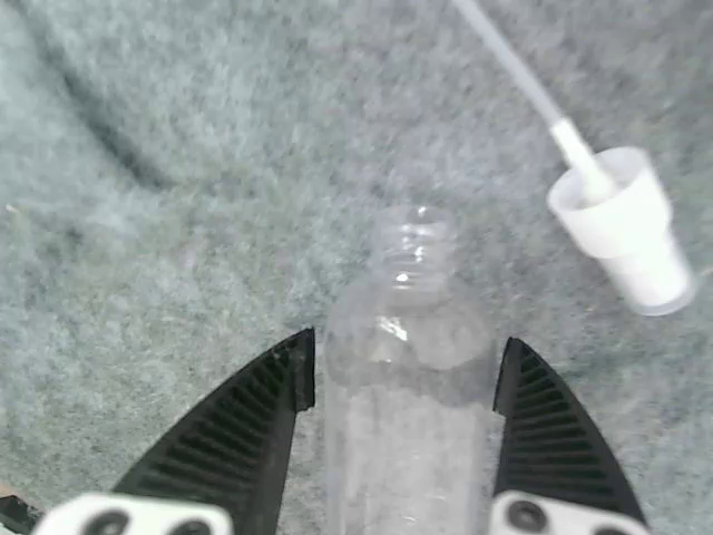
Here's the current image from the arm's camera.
The range from the camera to the surface at (x=124, y=317) is one hundred forty-four millimetres.
Looking at the surface at (x=351, y=120) and the surface at (x=121, y=470), the camera sits closer to the surface at (x=351, y=120).
Looking through the camera, the surface at (x=570, y=163) is about one hundred twenty-five millimetres away.
The estimated distance from the surface at (x=585, y=252) to the surface at (x=682, y=512) is one hundred nineteen millimetres.
The photo places the surface at (x=255, y=266) at a depth of one hundred forty-one millimetres.
